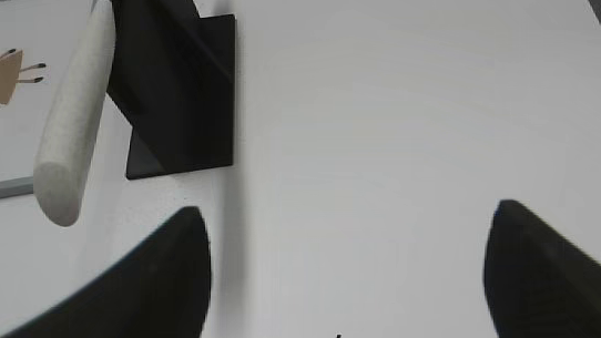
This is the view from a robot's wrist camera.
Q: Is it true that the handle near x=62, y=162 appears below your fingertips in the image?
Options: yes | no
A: no
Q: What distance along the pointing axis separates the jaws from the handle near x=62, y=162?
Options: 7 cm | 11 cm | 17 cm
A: 11 cm
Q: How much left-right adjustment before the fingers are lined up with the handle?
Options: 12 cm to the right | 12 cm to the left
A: 12 cm to the left
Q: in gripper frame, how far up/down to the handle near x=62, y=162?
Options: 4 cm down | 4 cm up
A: 4 cm down
